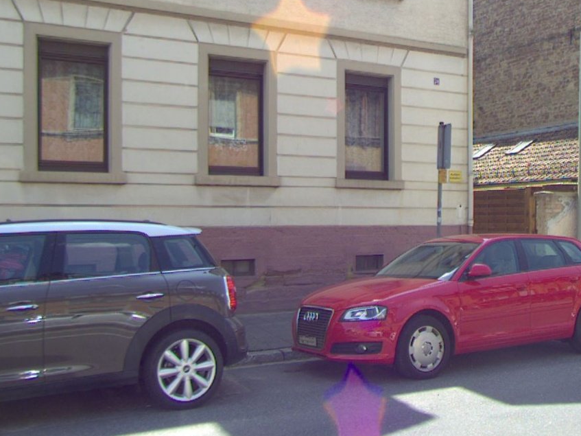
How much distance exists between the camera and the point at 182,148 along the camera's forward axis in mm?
10300

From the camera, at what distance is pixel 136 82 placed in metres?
10.0

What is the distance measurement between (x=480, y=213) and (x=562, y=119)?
33.4 ft

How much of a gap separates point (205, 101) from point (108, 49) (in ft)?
5.94

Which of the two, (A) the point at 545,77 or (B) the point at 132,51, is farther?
(A) the point at 545,77

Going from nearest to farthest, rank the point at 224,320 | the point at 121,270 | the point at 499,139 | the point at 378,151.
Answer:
1. the point at 224,320
2. the point at 121,270
3. the point at 378,151
4. the point at 499,139

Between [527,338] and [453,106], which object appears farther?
[453,106]

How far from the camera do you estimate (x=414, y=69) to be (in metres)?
12.0

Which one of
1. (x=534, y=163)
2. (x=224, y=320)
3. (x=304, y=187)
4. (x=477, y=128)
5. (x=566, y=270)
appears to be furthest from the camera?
(x=477, y=128)

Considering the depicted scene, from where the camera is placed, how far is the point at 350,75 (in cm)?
1147

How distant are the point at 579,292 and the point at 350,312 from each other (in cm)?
309

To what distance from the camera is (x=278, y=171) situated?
10.9 m

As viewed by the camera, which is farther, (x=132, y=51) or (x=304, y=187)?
(x=304, y=187)

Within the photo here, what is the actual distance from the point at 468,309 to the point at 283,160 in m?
4.81

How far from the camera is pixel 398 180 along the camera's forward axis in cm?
1186

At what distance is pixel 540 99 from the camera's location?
78.2ft

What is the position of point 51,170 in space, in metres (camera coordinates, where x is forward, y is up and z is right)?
(9.76, 0.64, -3.31)

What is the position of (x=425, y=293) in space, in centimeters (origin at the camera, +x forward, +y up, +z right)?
(678, -74, 138)

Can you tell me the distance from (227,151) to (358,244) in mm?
2664

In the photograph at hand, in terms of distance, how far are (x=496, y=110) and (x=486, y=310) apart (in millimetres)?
20536

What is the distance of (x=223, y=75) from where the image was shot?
35.2 ft

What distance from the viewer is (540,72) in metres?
23.8

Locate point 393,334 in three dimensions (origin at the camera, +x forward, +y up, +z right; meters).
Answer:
(6.52, -1.08, 1.01)
